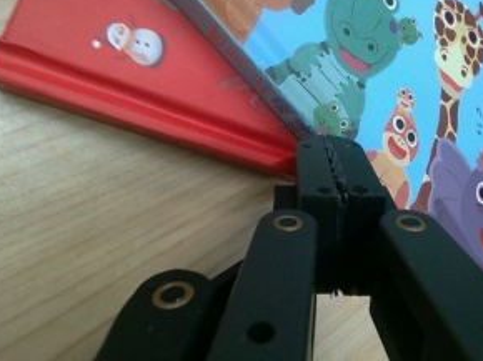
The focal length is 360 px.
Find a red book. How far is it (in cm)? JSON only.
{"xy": [102, 54], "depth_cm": 8.7}
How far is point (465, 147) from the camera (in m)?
0.14
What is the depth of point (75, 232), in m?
0.09
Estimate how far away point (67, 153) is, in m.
0.09
